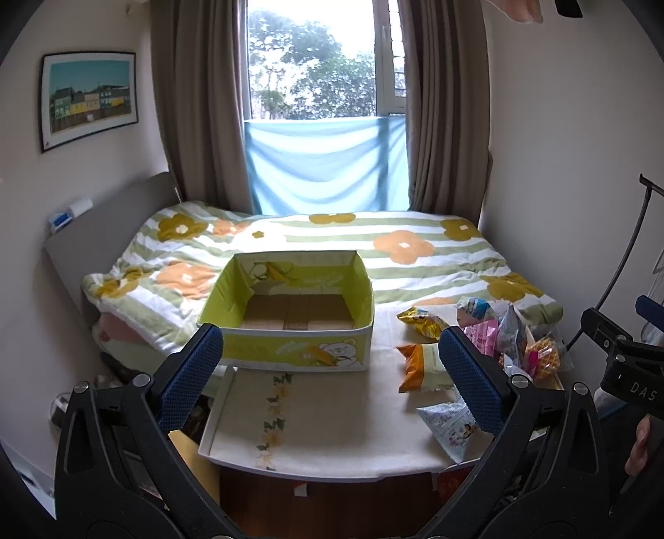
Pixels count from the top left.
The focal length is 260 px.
Please tell me the depth of the open green box at (291, 319) as seen from the camera. A rough figure will do. Say it as you would aloud.
Twenty-two inches

Please tell me the depth of the flowered quilt at (404, 246) as seen from the camera. A rough figure will do. Say it as you would aloud.
Forty-seven inches

Please tell me the depth of the white table at (332, 419) as seen from the camera. A rough figure will do. Say it as you would aloud.
Fifteen inches

Please tell me the depth of the spot at pixel (455, 270) as seen from the camera. A rough figure will do. Say it as you would aloud.
Forty inches

Please tell me the depth of the spot at pixel (392, 256) as seen from the camera. A rough figure will do. Say it as you would aloud.
Forty-five inches

Please tell me the depth of the spot at pixel (433, 59) as seen from the camera. A rough figure will do. Say it as you would aloud.
Forty-one inches

